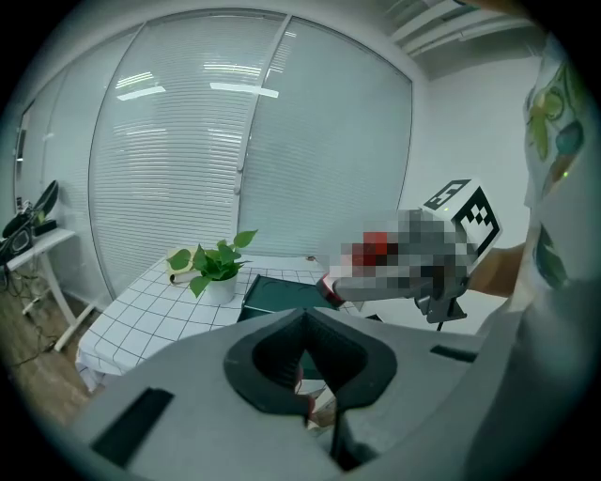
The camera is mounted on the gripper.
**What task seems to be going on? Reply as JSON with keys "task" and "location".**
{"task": "handling objects with two grippers", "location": "table with a checked cloth"}

**distance camera the surface at (x=208, y=351)**
Estimated at 43 mm.

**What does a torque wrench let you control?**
How tightly a fastener is turned

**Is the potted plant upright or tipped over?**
The potted plant is standing upright.

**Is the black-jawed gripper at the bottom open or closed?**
Slightly open

**Please report the distance between the lens and the surface at (x=270, y=135).**
The surface at (x=270, y=135) sits about 607 mm away.

